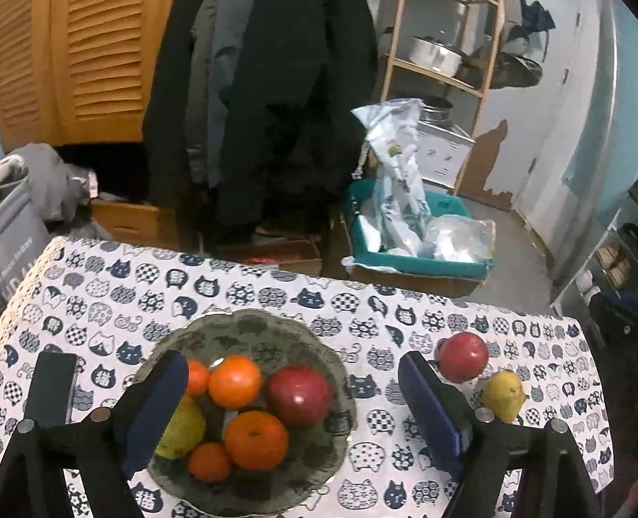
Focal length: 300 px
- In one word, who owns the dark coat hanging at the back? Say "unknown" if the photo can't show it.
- Unknown
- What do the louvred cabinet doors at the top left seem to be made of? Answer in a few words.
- Light brown wood
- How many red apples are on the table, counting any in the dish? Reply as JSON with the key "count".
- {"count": 2}
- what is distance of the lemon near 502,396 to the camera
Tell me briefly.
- Close to 32 cm.
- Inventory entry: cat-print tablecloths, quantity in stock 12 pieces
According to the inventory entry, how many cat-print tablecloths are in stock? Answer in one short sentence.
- There are 12 pieces in stock.
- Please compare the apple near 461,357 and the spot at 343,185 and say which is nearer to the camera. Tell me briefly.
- the apple near 461,357
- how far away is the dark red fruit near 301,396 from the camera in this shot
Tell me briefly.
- About 28 cm.
